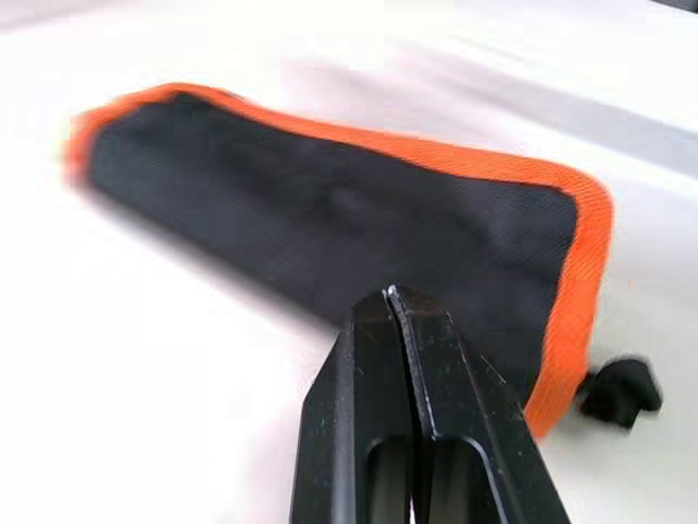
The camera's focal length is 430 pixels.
**Question:** Give the depth of the roll at pixel (327, 217) relative to the camera.
**Answer:** Approximately 13.2 centimeters.

**Question:** Checking: how far is point (312, 262) from my camera right now?
**Answer:** Approximately 12.1 centimeters.

**Question:** Who is nearer to the camera, point (422, 490) or point (373, 170)?
**Answer:** Point (422, 490).

**Question:** Find the distance between point (97, 219) and the roll at pixel (327, 217).
**Answer:** Approximately 7.7 centimeters.

**Question:** Compare the depth of point (557, 350) and point (97, 219); which is closer to the camera?
**Answer:** Point (557, 350).

**Question:** What's the range from the camera to point (581, 190)?
**Answer:** Approximately 13.0 centimeters.

